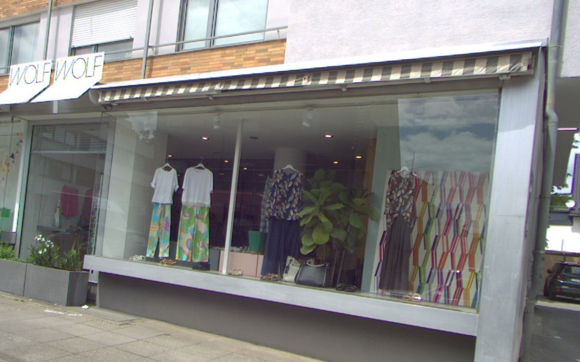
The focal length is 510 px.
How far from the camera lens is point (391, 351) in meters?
5.62

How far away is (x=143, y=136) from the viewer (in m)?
8.25

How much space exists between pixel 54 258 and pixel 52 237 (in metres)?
1.92

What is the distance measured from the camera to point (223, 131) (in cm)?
801

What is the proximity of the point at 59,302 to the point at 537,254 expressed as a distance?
674 cm

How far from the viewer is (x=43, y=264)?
7.60m

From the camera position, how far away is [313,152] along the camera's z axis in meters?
9.19

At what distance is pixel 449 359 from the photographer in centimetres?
538

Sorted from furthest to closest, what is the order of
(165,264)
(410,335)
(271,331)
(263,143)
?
(263,143), (165,264), (271,331), (410,335)

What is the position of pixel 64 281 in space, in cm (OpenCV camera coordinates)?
(-338, 144, 722)

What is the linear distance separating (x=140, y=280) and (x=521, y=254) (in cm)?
491

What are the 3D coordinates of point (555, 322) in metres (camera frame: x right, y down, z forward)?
(6.84, 3.57, 13.88)

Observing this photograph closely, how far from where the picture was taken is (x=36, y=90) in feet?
26.6

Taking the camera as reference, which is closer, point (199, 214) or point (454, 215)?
point (454, 215)

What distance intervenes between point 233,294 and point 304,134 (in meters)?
2.75

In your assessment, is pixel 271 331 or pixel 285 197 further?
pixel 285 197

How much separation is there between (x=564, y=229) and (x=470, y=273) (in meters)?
41.7

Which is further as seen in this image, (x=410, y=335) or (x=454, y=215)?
(x=454, y=215)

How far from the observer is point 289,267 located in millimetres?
6736

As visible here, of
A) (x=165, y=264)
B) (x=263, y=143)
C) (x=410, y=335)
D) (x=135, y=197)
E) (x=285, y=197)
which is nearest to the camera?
(x=410, y=335)

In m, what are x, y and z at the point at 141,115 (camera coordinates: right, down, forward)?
(-2.24, -0.96, 7.61)

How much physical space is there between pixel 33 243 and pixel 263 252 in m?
4.66

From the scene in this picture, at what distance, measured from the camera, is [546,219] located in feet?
23.5
